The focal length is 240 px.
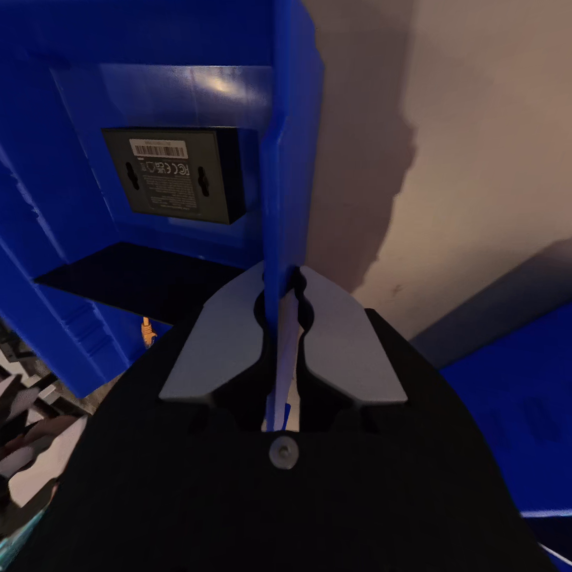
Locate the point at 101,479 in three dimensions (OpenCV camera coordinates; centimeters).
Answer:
(-3.7, 3.8, 4.7)

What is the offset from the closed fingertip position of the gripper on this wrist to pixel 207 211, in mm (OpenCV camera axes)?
(-50, -38, 13)

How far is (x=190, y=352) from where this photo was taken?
0.243 ft

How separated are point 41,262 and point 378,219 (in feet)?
0.816

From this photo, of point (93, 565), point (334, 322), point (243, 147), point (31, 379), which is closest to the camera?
point (93, 565)

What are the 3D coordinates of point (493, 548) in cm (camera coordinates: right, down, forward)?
(3.3, 4.2, 3.8)

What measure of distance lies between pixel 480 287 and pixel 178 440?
187mm

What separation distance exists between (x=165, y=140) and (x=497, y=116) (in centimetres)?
17.0

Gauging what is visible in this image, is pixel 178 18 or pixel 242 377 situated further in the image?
pixel 178 18

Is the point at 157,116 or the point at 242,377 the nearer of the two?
the point at 242,377

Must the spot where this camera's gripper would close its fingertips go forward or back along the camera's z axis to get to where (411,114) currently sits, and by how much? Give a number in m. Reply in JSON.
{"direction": "back", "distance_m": 0.021}

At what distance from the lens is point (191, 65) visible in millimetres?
132

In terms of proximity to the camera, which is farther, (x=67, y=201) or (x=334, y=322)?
(x=67, y=201)

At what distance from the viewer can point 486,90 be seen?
109 mm

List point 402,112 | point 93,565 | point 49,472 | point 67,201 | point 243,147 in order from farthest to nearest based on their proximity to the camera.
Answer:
point 49,472
point 67,201
point 243,147
point 402,112
point 93,565

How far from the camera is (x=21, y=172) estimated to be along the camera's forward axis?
0.524 ft

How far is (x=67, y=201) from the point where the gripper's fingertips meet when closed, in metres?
0.182

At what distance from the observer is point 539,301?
0.151 metres

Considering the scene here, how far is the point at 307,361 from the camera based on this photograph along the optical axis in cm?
7.2

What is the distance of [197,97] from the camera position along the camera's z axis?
0.465 ft

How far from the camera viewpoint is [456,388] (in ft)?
0.573

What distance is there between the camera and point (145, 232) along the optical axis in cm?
21.2

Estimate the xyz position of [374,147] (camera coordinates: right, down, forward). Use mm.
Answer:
(50, -78, 134)

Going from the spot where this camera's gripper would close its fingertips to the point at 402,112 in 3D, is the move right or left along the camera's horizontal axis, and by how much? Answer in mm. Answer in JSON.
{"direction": "right", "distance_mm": 60}

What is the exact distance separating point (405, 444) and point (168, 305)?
149 millimetres

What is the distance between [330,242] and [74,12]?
16.1cm

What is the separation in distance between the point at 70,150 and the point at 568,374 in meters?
0.342
